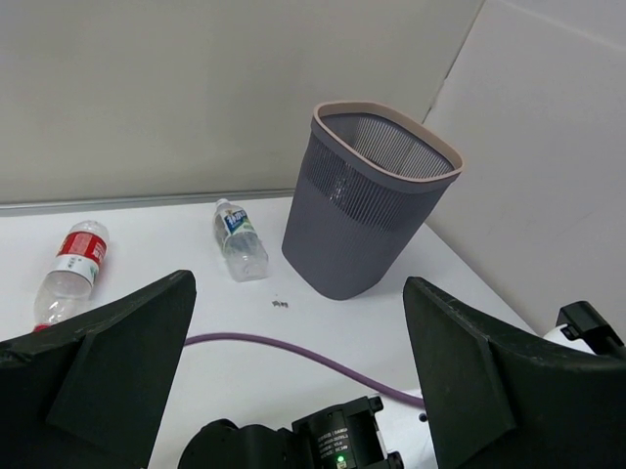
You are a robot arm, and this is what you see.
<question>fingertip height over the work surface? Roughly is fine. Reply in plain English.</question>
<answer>The tool tip's height over the work surface is 427 millimetres.</answer>
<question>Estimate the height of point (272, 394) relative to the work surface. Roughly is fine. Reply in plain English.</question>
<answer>Measured up from the work surface, point (272, 394) is at 0 millimetres.</answer>
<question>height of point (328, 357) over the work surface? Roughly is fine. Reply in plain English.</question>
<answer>Measured up from the work surface, point (328, 357) is at 0 millimetres.</answer>
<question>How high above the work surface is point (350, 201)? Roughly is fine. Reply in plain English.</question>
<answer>Measured up from the work surface, point (350, 201) is at 224 millimetres.</answer>
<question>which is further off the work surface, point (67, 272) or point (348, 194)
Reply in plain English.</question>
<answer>The one that's higher is point (348, 194).</answer>
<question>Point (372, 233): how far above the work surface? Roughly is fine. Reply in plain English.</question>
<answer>Measured up from the work surface, point (372, 233) is at 185 millimetres.</answer>
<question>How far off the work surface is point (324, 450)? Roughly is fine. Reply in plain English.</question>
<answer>Relative to the work surface, the height of point (324, 450) is 221 millimetres.</answer>
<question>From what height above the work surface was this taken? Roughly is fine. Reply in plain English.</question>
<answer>The lens's height over the work surface is 531 millimetres.</answer>
